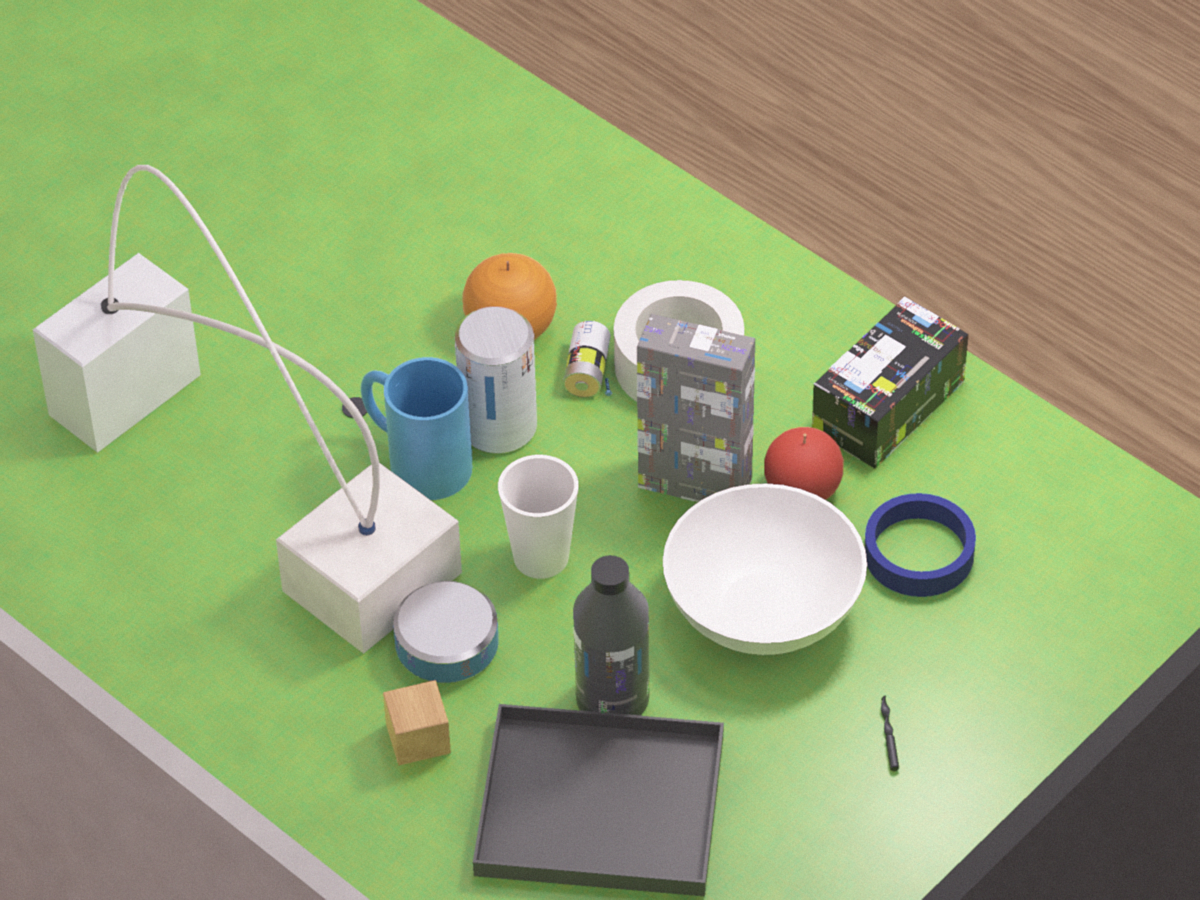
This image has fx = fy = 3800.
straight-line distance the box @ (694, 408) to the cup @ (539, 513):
0.16 m
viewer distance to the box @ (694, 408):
3.13 m
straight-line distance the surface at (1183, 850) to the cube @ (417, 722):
0.61 m
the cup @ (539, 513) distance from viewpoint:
3.18 m
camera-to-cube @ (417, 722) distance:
3.03 m
